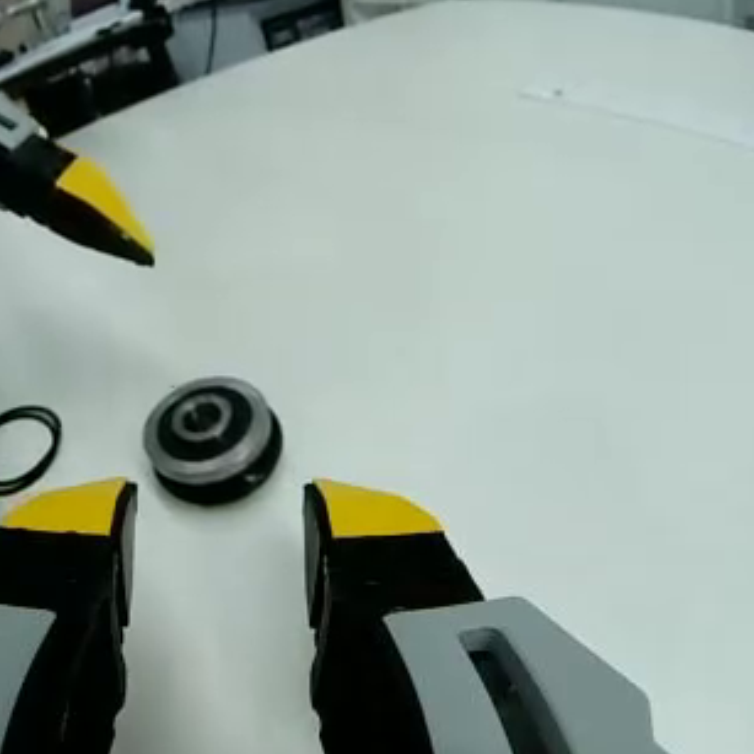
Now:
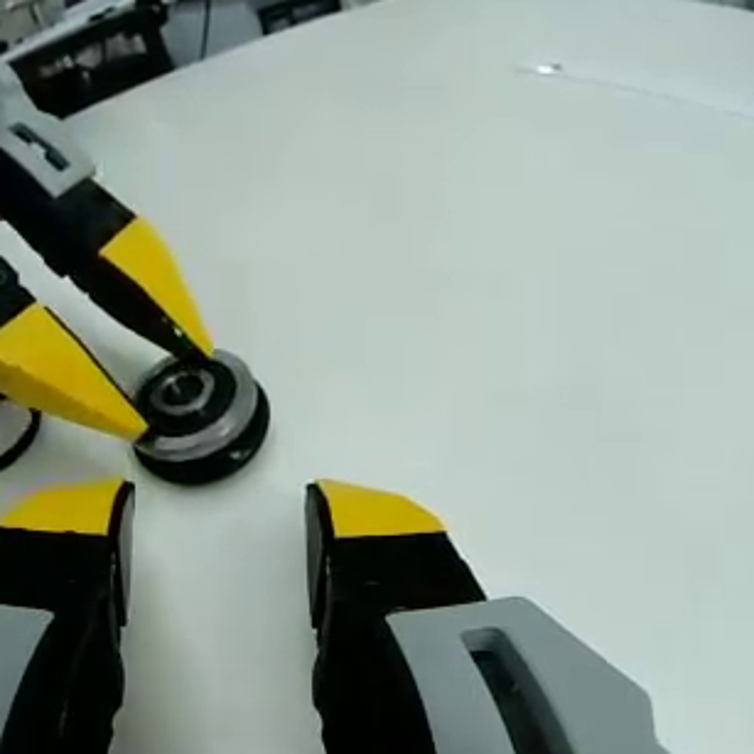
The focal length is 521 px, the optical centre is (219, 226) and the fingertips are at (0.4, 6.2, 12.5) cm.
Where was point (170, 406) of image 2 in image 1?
[190, 432]
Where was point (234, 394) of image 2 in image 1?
[250, 421]
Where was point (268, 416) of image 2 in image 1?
[281, 442]
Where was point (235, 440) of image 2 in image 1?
[251, 465]
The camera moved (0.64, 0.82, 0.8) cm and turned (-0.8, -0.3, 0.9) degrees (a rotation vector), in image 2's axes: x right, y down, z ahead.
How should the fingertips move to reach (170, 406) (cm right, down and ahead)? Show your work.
In image 1: (190, 432)
Lens distortion: small
Without the rotation = (190, 432) rotated by (0.8, 0.3, -0.9) degrees = (196, 424)
Parallax in x = 196 - 170 = 26 px
Pixels from centre = 196 - 219 = -23 px
Depth = (focal length * move right - pixels from centre * move ahead) / parallax = (521 * 0.64 - (-23) * 0.8) / 26 = (333.44 - (-18.4)) / 26 = 351.84 / 26 = 13.5 cm
Right of the camera ~ -1.3 cm
Down from the camera ~ 4.9 cm
From the fingertips = (right, down, depth) - fingertips = (-1.3, 4.9, 13.5) - (0.4, 6.2, 12.5) = (-1.7, -1.3, 1.0) cm
Would the fingertips close on that exact spot? maybe
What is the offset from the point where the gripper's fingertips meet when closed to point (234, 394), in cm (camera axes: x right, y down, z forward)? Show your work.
In image 1: (250, 421)
Lens distortion: small
Without the rotation = (250, 421) rotated by (0.8, 0.3, -0.9) degrees = (256, 412)
Parallax in x = 256 - 234 = 22 px
Pixels from centre = 256 - 219 = 37 px
Depth = (focal length * move right - pixels from centre * move ahead) / parallax = (521 * 0.64 - 37 * 0.8) / 22 = (333.44 - 29.6) / 22 = 303.84 / 22 = 13.8 cm
Right of the camera ~ 0.4 cm
Down from the camera ~ 4.6 cm
From the fingertips = (right, down, depth) - fingertips = (0.4, 4.6, 13.8) - (0.4, 6.2, 12.5) = (0.0, -1.6, 1.3) cm
Would the fingertips close on that exact spot? maybe
